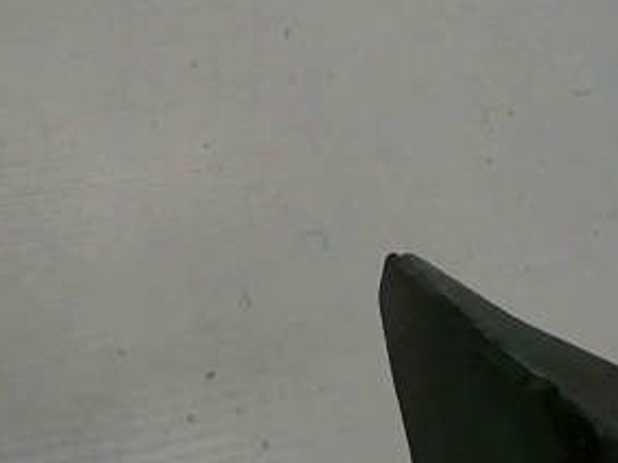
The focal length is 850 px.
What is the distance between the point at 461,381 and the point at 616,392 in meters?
0.02

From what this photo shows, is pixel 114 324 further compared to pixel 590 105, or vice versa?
pixel 590 105

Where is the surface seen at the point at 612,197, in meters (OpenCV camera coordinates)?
(0.138, -0.017, 0.413)

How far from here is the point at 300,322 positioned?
31.8 centimetres

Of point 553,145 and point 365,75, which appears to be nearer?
point 365,75

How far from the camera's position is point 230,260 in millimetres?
306

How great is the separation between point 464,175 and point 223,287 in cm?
12.2

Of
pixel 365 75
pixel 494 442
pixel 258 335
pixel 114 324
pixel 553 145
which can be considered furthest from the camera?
pixel 553 145

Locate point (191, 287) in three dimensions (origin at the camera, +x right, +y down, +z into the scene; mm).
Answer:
(-41, 19, 297)

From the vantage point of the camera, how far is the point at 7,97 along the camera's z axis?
10.61 inches

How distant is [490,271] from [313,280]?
8.5 centimetres

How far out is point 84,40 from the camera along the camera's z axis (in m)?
0.29

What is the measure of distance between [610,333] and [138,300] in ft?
0.72

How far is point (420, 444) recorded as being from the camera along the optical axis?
0.13 meters

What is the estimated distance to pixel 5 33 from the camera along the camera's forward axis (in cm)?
27.1

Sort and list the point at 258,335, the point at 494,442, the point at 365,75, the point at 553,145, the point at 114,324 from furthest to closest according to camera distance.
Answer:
1. the point at 553,145
2. the point at 365,75
3. the point at 258,335
4. the point at 114,324
5. the point at 494,442

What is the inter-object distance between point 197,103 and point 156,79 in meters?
0.02

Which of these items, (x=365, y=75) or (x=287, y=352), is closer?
(x=287, y=352)

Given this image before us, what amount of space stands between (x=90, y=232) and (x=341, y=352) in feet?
0.34

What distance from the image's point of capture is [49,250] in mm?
272

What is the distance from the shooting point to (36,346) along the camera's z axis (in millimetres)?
266

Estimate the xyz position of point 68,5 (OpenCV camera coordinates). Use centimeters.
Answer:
(-8.4, -7.9, 28.4)

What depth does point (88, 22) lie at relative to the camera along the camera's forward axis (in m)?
0.29
